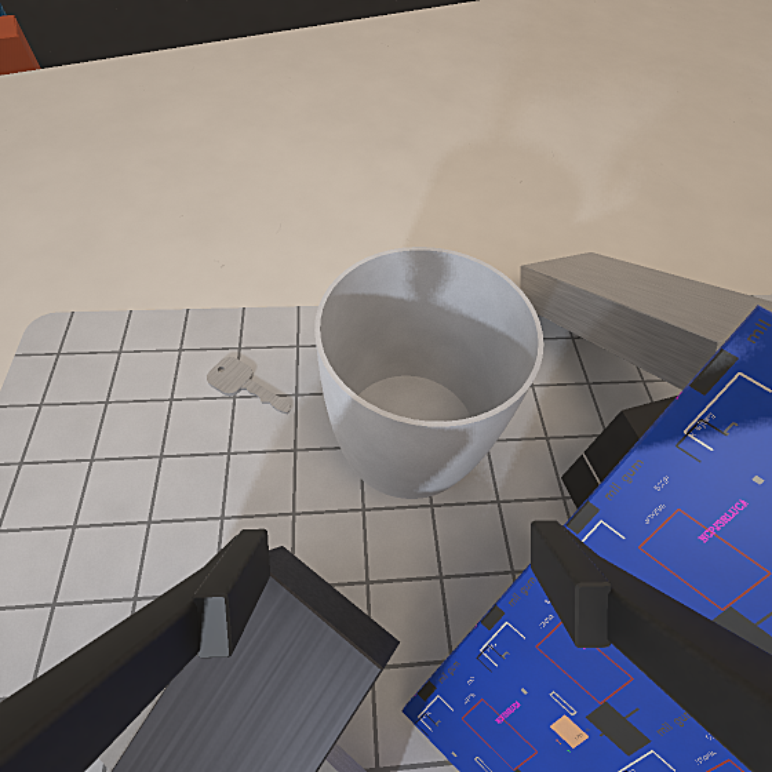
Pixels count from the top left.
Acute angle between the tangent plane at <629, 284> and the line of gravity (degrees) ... 58
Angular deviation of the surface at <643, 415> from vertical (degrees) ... 90
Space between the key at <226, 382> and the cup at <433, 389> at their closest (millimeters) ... 31
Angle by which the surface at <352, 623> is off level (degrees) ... 62
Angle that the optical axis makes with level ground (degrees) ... 57
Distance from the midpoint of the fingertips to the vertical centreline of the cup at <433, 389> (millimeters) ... 101
